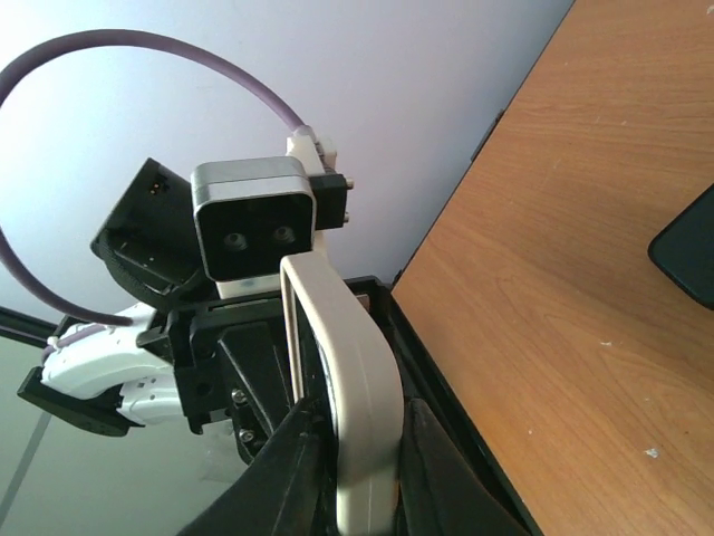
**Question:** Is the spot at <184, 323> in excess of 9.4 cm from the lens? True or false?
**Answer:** True

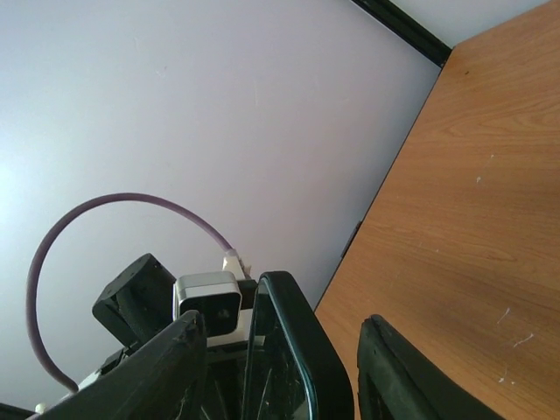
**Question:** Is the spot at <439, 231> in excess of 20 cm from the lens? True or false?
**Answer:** True

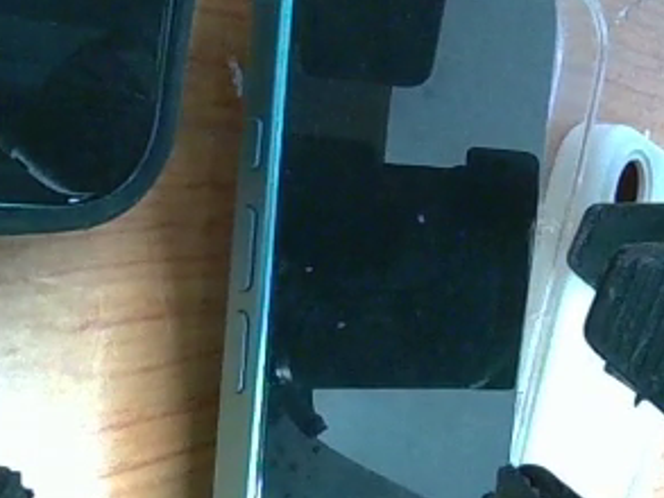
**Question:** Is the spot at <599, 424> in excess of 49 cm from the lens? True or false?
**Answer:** False

